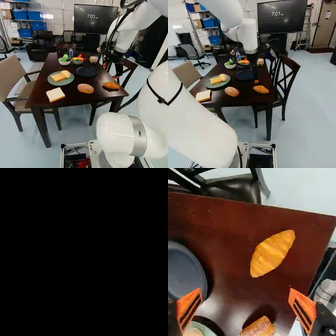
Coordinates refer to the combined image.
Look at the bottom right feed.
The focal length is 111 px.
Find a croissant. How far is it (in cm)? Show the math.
Position in the image: (272, 253)
Edge pixels: (250, 267), (295, 237)
Size in pixels = √((295 - 250)² + (267 - 237)²) = 54 px
Real size ≈ 12.1 cm
Distance from the camera = focal length × real size / size in pixels = 111 × 12.1 / 54 = 24.9 cm
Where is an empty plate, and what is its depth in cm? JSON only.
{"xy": [178, 269], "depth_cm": 39.0}
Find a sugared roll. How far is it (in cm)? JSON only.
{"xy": [257, 334], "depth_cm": 30.3}
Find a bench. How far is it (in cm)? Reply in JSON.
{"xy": [222, 223], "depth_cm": 29.9}
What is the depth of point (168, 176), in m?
0.475
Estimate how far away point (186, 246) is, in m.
0.356
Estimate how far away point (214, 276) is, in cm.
35.7
